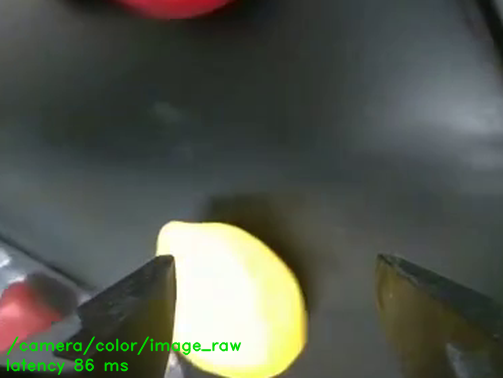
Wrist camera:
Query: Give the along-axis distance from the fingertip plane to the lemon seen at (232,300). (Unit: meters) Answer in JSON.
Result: {"estimate_m": 0.048}
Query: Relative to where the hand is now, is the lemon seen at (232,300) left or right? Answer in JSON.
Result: {"estimate": "left"}
